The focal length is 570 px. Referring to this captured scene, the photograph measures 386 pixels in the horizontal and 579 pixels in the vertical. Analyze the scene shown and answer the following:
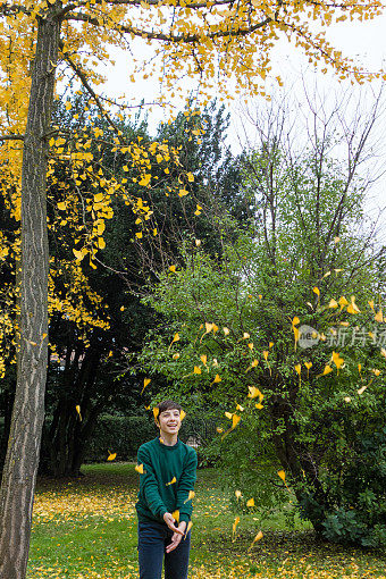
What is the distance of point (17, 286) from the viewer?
9980mm

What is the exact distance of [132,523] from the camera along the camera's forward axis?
9038mm

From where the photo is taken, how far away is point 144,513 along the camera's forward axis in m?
3.57

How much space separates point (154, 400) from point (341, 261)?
3637 millimetres

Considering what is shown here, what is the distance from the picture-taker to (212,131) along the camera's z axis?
14.1 m

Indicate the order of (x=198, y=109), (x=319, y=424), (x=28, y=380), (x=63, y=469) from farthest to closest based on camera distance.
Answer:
1. (x=63, y=469)
2. (x=319, y=424)
3. (x=198, y=109)
4. (x=28, y=380)

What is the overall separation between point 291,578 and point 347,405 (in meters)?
2.00

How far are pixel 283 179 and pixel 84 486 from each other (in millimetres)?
9589

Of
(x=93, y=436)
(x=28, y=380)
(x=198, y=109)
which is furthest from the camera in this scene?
(x=93, y=436)

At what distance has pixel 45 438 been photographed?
15.3 meters

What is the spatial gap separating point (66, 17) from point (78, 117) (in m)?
7.14

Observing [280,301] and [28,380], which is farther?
[280,301]

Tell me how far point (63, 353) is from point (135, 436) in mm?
7784

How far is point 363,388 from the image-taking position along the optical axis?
19.6 feet

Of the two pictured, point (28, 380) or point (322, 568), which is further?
point (322, 568)

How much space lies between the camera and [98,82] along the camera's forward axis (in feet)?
17.4

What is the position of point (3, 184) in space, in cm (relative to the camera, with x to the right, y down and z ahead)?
(-298, -164, 906)

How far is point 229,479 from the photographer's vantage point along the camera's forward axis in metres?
7.17

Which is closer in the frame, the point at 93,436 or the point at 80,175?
the point at 80,175

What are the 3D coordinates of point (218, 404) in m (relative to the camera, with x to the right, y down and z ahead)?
(0.34, 1.56, 7.60)

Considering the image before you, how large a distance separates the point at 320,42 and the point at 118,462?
59.2 ft

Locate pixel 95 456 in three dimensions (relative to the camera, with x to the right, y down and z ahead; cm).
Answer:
(-352, 607, 2015)

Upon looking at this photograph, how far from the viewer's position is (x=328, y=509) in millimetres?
6913
